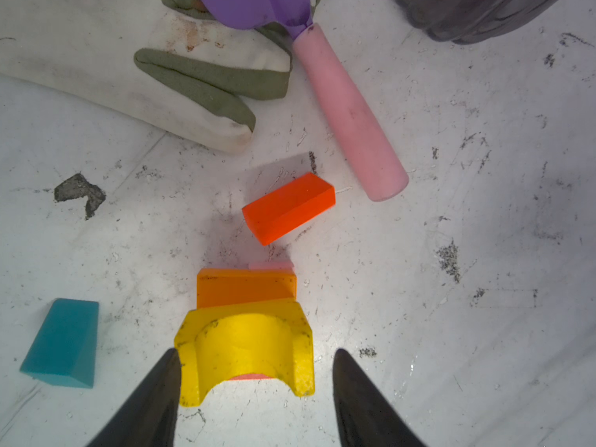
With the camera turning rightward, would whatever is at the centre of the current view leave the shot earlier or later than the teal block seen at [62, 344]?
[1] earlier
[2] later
2
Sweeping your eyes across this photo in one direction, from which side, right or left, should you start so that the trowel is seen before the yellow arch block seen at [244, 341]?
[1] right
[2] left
1
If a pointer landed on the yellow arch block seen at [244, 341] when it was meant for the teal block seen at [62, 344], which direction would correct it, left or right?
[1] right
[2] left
2
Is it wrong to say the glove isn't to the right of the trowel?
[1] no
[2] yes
1
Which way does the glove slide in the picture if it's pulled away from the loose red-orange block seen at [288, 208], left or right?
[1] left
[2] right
1
